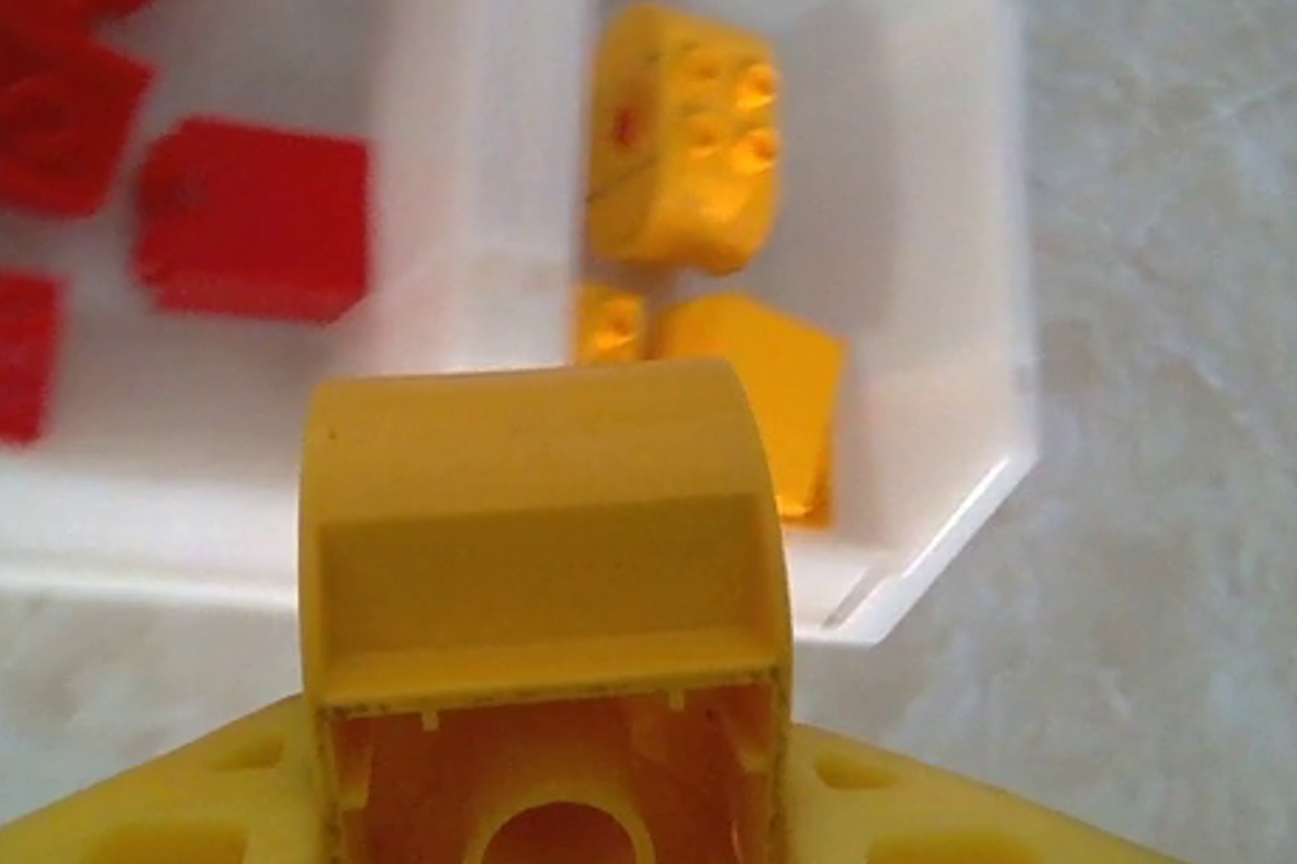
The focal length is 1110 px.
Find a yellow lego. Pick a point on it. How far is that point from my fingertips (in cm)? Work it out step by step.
Where the fingertips would meet: pixel (559, 773), depth ≈ 9.4 cm
Yellow lego: pixel (685, 142), depth ≈ 24.8 cm
Forward = object depth − fingertip depth = 24.8 − 9.4 = 15.4 cm
Right of the fingertips ≈ 3.0 cm
Down from the fingertips ≈ -8.5 cm
Straight-line distance = √(forward² + right² + down²) = √(15.4² + 3.0² + (-8.5)²) = 17.8 cm
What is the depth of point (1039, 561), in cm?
33.0
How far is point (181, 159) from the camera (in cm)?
20.7
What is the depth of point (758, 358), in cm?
22.9
